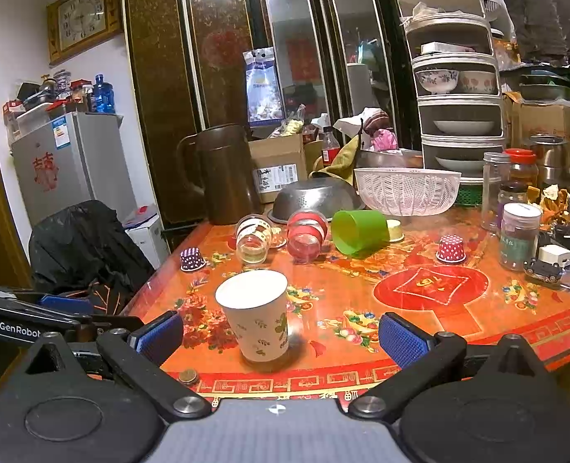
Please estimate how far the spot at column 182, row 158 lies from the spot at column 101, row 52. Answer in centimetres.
164.2 cm

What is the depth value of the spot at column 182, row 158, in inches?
29.6 in

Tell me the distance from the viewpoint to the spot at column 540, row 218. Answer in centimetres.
32.2 cm

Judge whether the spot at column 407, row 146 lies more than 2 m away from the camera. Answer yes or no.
no

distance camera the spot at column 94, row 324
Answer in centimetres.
14.6 cm

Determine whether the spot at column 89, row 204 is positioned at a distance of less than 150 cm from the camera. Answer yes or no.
yes

